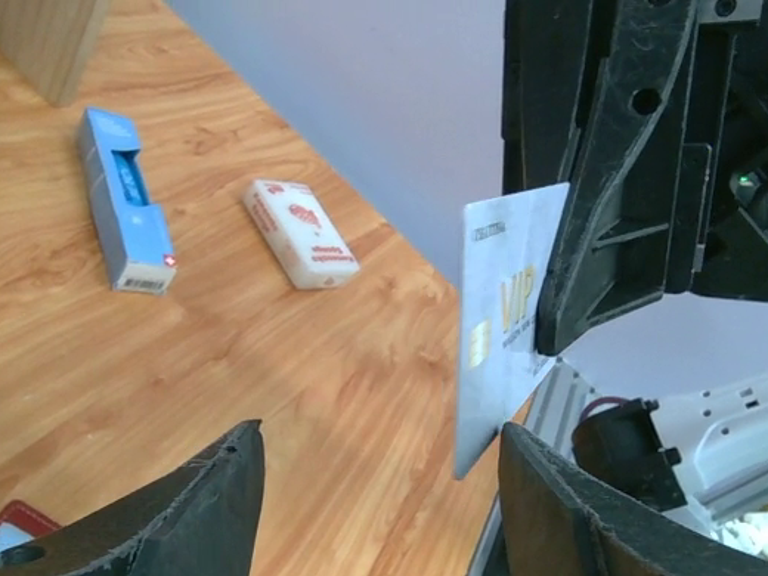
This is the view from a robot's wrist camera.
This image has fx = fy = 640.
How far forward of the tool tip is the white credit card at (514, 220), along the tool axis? 3.1 centimetres.
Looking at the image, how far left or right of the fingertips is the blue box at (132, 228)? Left by 17.6 centimetres.
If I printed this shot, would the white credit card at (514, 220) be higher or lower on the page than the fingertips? Higher.
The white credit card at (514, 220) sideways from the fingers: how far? Right by 3.0 centimetres.
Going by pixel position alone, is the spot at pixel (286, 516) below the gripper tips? Yes.
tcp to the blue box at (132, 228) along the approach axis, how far 27.0 centimetres.
